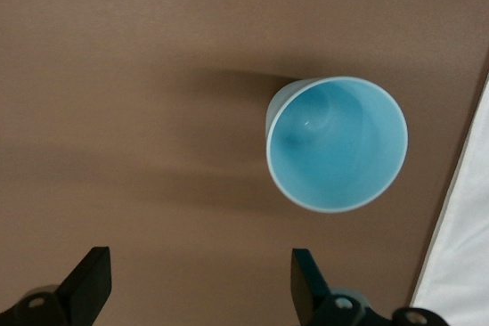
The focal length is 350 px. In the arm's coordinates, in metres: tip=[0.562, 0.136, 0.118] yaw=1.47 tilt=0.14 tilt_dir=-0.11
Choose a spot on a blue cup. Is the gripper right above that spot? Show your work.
Blue cup: pixel (336, 143)
Spot straight below the gripper: (209, 182)
Offset right in the picture ≈ 0.096 m
Offset up in the picture ≈ 0.035 m
Picture right, in the arm's axes = (cos(yaw), sin(yaw)) = (cos(1.47), sin(1.47)) = (0.101, 0.995)
Picture up, in the arm's axes = (-sin(yaw), cos(yaw)) = (-0.995, 0.101)
Move = offset right · picture right + offset up · picture up = 0.096 · (0.101, 0.995) + 0.035 · (-0.995, 0.101) = (-0.025, 0.099) m
Goal = tip + move = (0.562, 0.136) + (-0.025, 0.099) = (0.537, 0.235) m
Length of the move = √((-0.025)² + 0.099²) = 0.102 m
Lined up (within 0.02 m)? 0.102 ≥ 0.02, so no
